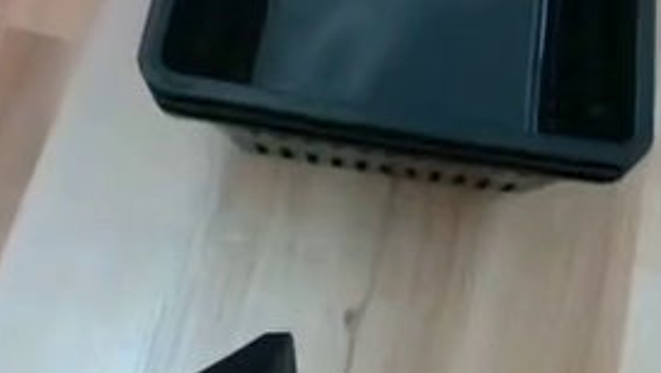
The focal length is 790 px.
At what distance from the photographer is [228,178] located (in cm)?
23.2

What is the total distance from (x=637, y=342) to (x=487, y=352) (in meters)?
0.045

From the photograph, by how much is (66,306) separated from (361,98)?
0.328 ft

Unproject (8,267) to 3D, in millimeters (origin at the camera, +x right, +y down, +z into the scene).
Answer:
(-85, 22, 222)

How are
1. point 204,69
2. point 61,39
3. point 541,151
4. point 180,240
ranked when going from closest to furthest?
point 541,151
point 204,69
point 180,240
point 61,39

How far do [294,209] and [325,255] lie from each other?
16 millimetres

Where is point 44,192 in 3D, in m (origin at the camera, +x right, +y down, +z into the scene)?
(-0.078, 0.002, 0.229)

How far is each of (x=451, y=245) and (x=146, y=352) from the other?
8.9 cm

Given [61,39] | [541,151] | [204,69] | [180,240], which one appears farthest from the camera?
[61,39]

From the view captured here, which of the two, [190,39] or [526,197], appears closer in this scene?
[190,39]

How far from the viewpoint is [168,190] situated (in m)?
0.230

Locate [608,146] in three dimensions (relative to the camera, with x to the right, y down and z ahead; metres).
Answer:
(0.062, -0.009, 0.168)

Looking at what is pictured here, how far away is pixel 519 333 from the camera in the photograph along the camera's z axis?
0.218 metres

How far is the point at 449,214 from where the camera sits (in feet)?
0.755

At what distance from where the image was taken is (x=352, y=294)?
221 mm

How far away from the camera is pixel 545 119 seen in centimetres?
22.8

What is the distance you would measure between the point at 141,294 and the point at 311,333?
1.85 inches

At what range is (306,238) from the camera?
0.743 ft

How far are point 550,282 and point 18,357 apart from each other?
0.147 meters

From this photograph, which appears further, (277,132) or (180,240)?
(180,240)

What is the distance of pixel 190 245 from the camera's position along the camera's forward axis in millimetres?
225

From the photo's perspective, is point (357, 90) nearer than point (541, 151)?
No

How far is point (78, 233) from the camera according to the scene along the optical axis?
225mm
